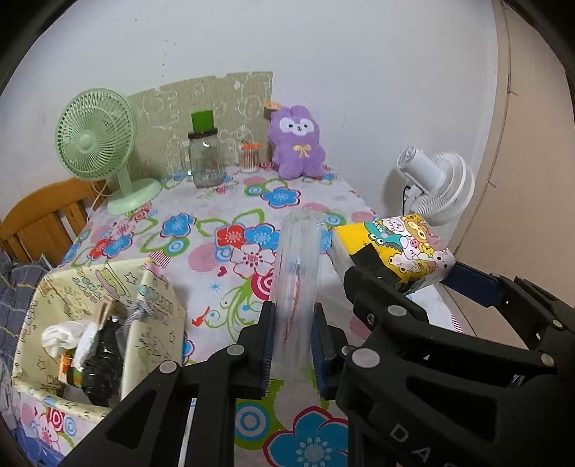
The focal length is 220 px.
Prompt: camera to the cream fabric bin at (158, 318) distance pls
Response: 0.164 m

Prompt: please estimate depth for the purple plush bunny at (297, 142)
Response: 0.501 m

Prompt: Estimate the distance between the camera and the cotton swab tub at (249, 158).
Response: 0.544 m

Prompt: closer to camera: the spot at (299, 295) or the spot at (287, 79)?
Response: the spot at (299, 295)

